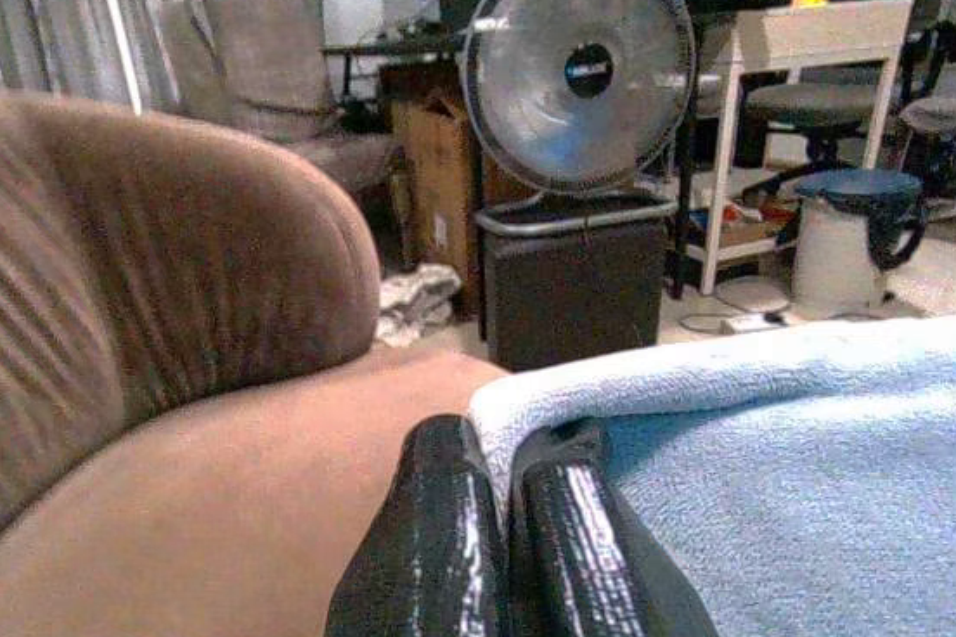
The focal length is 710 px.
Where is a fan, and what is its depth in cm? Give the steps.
Location: (577, 71)
Endpoints: (463, 79), (691, 79)
Apparent size = 691 - 463 = 228 px
Actual size: about 43.5 cm
Depth = focal length * actual size / apparent size = 710 * 43.5 / 228 = 135.5 cm
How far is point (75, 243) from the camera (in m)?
0.679
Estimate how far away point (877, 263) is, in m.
1.586
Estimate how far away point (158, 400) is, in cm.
74.5
